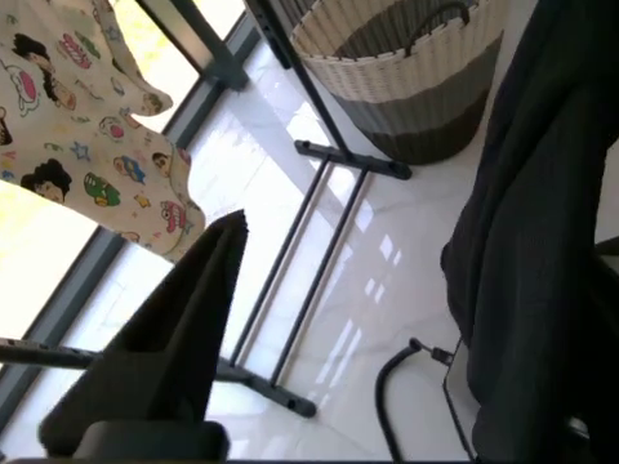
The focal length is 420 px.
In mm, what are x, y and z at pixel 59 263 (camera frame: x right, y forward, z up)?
(-713, 1279, -91)

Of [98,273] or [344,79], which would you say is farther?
[98,273]

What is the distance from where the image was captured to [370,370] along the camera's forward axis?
1.020 metres

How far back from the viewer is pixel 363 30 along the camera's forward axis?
42.79 inches

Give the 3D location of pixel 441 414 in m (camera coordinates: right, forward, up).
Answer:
(0.303, 0.933, -0.417)

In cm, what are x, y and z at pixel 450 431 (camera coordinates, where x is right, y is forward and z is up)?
(31.7, 91.2, -44.7)

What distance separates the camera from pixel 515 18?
50.78 inches

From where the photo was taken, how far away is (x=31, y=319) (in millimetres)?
1249

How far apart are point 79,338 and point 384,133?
102.9cm

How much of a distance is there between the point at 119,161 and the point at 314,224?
0.652 metres

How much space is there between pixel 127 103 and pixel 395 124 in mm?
607

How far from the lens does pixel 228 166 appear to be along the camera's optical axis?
136.6cm

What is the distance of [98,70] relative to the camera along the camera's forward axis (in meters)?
0.678

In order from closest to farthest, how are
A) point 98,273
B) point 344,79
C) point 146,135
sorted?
point 146,135, point 344,79, point 98,273

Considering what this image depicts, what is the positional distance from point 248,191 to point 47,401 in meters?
0.790

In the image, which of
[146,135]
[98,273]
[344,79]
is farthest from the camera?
[98,273]

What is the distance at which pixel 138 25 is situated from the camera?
1326 mm

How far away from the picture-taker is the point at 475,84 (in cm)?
100.4

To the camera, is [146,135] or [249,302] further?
[249,302]

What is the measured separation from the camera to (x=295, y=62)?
3.062 ft

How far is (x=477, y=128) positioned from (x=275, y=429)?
974 mm

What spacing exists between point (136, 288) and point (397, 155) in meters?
0.845
